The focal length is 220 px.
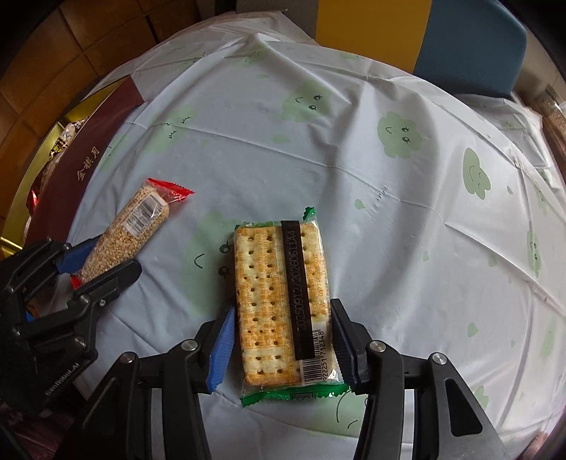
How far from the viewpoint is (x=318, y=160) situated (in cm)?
15.2

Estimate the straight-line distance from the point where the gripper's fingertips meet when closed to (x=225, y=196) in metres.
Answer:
0.084

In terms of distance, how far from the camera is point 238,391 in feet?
0.341

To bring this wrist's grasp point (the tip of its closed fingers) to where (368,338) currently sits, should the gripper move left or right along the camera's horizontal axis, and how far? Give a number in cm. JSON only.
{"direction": "right", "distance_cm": 3.7}

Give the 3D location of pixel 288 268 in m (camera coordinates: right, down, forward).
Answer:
(0.003, 0.011, 0.110)

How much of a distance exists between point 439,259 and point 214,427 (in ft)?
0.613

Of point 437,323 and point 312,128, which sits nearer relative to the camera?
point 437,323

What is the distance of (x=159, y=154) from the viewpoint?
163mm

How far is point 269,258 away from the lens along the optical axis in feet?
0.369

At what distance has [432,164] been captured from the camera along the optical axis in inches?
5.79

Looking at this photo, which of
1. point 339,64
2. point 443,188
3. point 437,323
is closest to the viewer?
point 437,323

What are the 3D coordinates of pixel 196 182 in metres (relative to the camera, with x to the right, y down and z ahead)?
(-0.064, -0.049, 0.151)

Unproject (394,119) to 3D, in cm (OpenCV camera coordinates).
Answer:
(11.1, -12.6, 16.5)

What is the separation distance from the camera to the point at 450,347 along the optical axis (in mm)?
104

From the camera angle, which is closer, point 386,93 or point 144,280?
point 144,280

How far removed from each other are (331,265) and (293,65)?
236 mm

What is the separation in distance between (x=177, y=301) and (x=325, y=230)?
0.343 feet

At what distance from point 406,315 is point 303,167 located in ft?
0.405

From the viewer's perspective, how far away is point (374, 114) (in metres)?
0.167

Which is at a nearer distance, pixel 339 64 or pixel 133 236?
pixel 133 236

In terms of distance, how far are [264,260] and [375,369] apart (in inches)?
2.93

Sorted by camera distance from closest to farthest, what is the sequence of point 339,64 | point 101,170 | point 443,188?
point 443,188 → point 101,170 → point 339,64

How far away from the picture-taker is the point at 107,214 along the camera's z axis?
0.148 meters

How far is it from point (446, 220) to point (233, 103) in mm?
220

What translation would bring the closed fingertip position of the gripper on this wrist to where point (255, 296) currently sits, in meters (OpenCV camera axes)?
(-0.014, -0.012, -0.024)

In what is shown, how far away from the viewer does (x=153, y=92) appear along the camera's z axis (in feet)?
0.696

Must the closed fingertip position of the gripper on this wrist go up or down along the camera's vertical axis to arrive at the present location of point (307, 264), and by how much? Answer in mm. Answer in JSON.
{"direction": "up", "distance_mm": 27}
